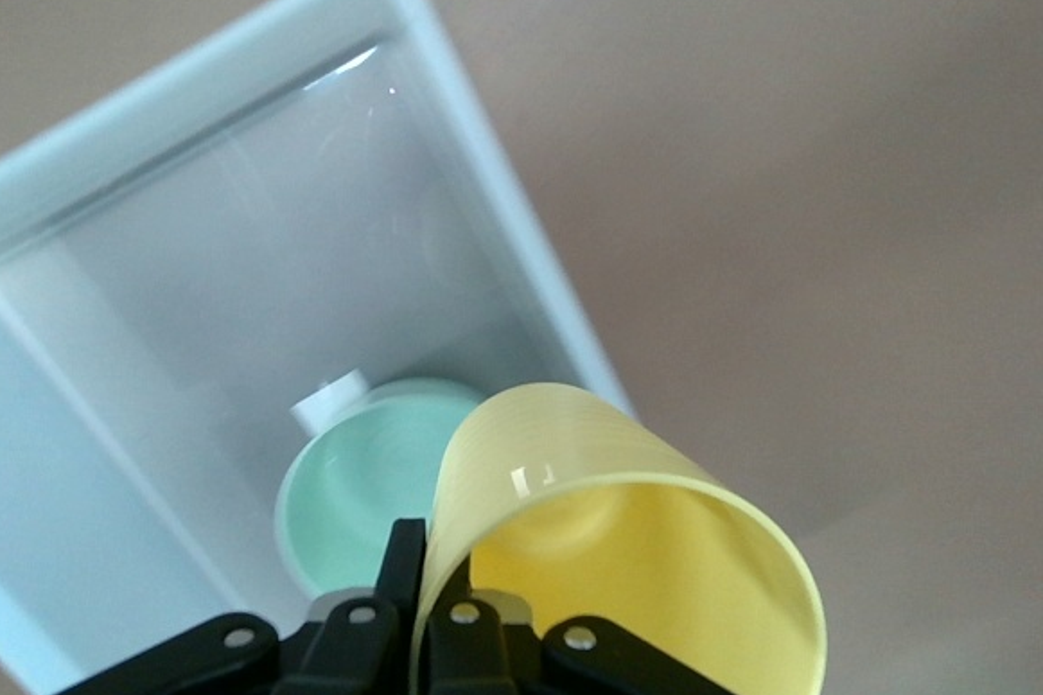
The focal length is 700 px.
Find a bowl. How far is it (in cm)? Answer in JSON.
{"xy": [358, 487], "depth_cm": 34.4}
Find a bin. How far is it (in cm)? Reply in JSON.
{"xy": [487, 202], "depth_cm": 31.5}
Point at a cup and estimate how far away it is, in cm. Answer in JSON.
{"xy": [631, 579], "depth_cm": 19.4}
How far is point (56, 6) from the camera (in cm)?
28.2
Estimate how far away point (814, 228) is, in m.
0.331
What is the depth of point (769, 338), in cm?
34.5
